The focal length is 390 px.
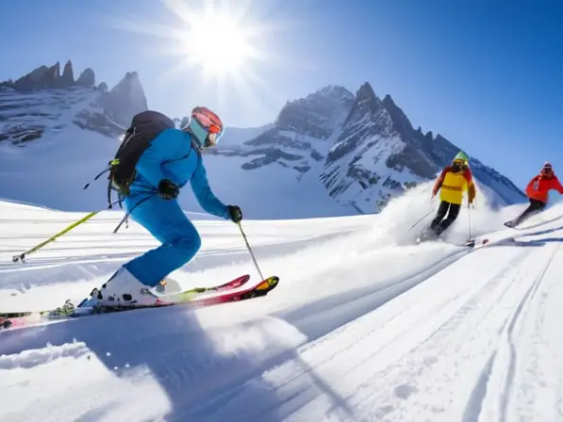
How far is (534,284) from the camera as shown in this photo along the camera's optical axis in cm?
362

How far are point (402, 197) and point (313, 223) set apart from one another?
4.76 m

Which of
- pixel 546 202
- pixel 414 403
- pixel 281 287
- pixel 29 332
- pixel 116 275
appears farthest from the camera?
pixel 546 202

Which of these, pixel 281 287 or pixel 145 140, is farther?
pixel 281 287

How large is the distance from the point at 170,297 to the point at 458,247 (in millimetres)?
5274

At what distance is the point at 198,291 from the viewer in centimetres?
377

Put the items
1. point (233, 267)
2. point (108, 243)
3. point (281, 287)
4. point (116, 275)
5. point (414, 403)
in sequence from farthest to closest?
point (108, 243) → point (233, 267) → point (281, 287) → point (116, 275) → point (414, 403)

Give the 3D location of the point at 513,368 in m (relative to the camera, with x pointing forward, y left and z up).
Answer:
(1.90, -1.18, -0.80)

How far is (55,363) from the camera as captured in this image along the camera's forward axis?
213 cm

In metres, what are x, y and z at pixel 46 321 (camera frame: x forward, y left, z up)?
(2.89, 1.61, -0.77)

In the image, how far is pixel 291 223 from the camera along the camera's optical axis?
15.0 metres

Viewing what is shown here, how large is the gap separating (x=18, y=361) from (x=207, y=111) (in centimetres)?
241

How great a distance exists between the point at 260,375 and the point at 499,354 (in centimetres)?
130

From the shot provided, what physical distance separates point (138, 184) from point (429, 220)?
25.0ft

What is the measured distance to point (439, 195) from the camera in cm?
920

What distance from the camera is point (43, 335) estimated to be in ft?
8.14

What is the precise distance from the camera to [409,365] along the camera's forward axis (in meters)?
2.03

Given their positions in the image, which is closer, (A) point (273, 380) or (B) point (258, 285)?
(A) point (273, 380)

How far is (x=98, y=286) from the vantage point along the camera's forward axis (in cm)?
470

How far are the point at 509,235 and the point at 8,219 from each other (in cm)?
1483

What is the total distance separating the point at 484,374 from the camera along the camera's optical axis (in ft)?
6.12

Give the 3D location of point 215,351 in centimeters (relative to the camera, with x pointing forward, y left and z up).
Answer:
(228, 37, -80)

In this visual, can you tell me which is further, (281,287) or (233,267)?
(233,267)
